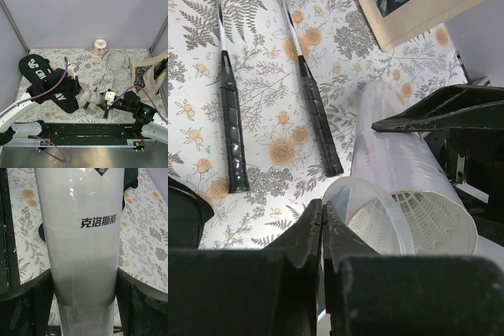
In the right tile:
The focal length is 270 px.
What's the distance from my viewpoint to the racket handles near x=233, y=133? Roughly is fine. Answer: 37 centimeters
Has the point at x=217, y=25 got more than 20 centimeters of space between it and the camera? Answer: Yes
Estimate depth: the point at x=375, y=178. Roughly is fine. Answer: 16 centimeters
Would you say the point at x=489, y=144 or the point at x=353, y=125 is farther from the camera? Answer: The point at x=353, y=125
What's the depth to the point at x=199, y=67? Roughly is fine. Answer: 37 centimeters
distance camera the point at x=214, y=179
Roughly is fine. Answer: 38 centimeters
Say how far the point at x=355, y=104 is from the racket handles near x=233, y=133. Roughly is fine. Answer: 23 centimeters
